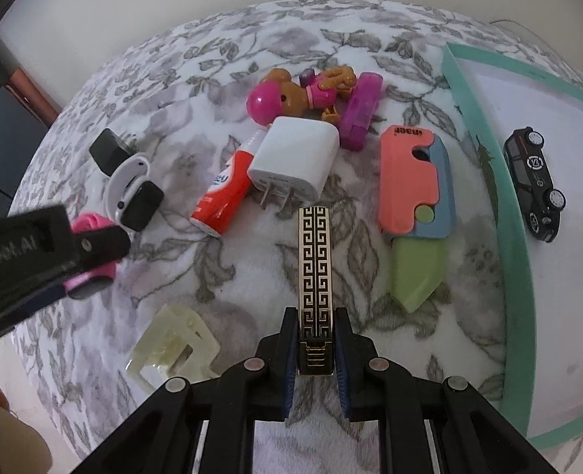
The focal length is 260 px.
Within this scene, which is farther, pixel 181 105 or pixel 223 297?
pixel 181 105

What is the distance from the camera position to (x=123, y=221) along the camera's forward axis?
5.96 inches

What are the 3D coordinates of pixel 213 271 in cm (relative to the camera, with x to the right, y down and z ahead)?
(-4.6, 2.0, 14.8)

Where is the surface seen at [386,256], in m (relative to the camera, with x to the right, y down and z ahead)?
(0.050, 0.010, 0.129)

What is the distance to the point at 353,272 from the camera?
13.0 cm

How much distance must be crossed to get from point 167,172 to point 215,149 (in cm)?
4.6

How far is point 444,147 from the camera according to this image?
0.125 meters

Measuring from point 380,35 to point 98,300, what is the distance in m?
0.364

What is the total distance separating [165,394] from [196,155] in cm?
17.3

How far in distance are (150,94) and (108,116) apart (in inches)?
3.62

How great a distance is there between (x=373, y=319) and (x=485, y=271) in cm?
7.0

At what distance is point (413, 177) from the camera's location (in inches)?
4.72

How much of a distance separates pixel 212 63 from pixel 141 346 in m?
0.297

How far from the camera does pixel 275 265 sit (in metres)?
0.141

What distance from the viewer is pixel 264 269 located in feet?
0.465

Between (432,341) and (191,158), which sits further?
(191,158)

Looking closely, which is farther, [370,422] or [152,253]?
[152,253]

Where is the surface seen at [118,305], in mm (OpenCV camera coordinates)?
(-131, 49, 157)

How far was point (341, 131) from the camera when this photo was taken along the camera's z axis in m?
0.153

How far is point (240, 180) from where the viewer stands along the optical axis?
14.5 cm

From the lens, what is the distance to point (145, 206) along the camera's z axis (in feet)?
0.538

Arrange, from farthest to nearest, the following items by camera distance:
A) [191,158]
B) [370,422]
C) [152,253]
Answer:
1. [191,158]
2. [152,253]
3. [370,422]

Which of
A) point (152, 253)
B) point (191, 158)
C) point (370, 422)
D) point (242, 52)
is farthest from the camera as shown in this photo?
point (242, 52)
